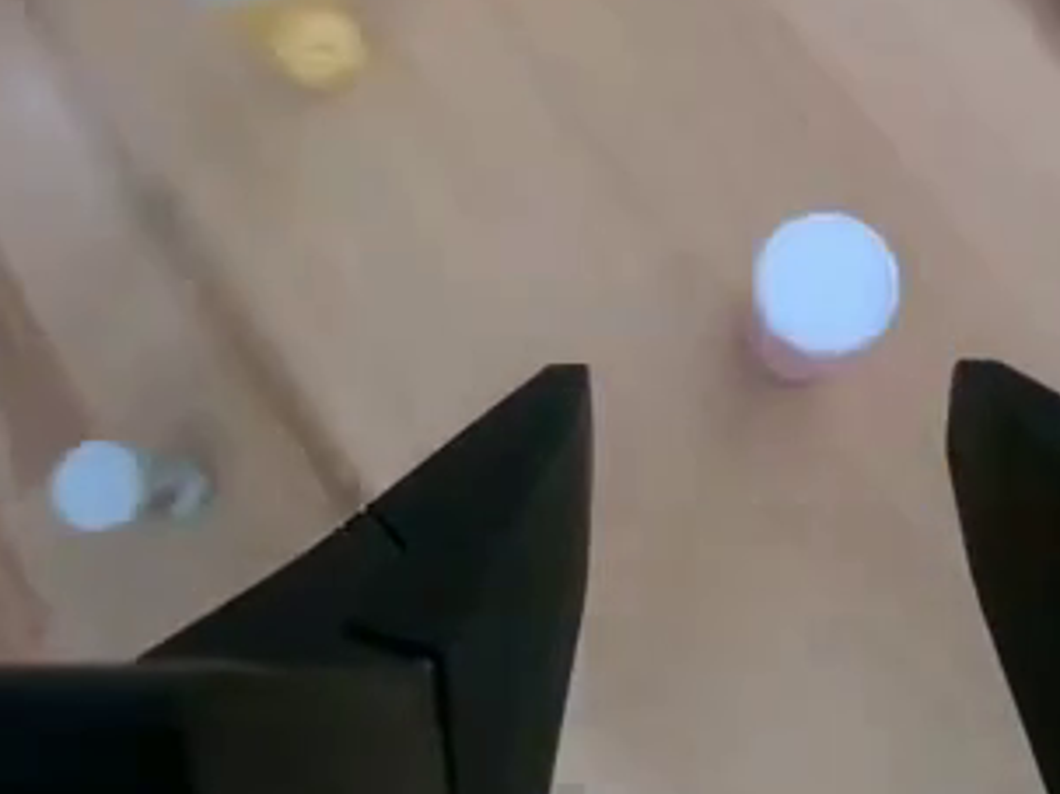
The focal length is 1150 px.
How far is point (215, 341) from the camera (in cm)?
41.2
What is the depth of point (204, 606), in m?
0.388
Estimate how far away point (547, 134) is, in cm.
28.0
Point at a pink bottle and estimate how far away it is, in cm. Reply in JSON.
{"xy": [820, 292], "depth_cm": 20.8}
